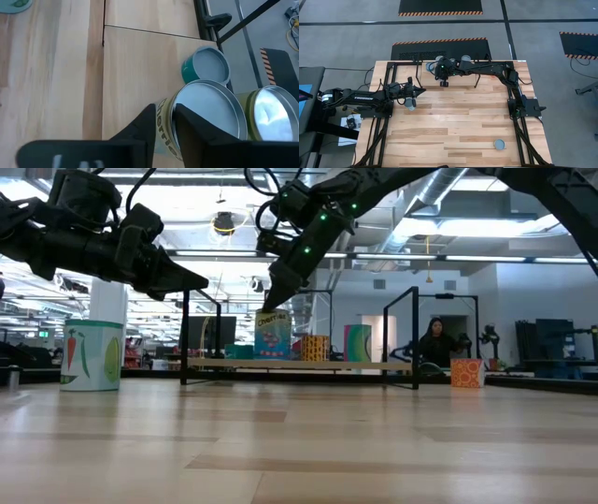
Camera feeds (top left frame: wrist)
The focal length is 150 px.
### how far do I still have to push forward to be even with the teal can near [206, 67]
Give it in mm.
Around 118 mm forward.

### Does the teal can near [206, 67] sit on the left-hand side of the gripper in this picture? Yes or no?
No

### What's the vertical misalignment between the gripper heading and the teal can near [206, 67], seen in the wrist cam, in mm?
Shift 3 mm up to line up.

